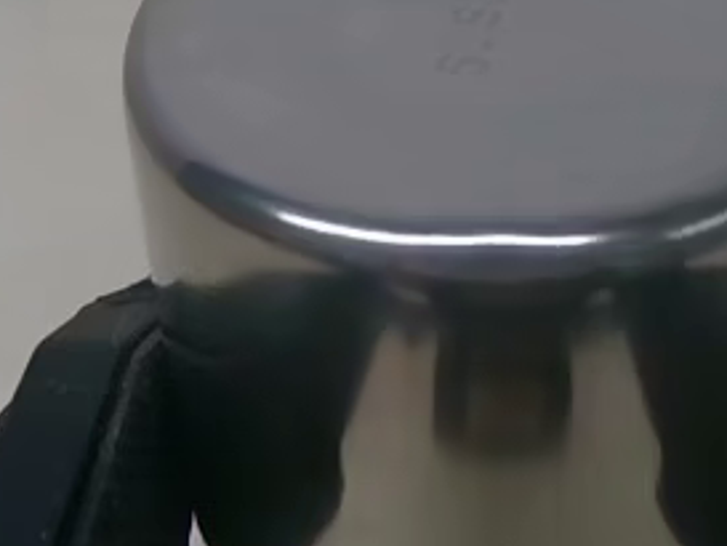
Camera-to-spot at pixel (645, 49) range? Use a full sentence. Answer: From the lens, the spot at pixel (645, 49) is about 7.5 centimetres away.
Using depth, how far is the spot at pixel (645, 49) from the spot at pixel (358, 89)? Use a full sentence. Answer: The spot at pixel (645, 49) and the spot at pixel (358, 89) sit about 2.1 centimetres from each other.
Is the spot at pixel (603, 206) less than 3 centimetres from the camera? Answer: no
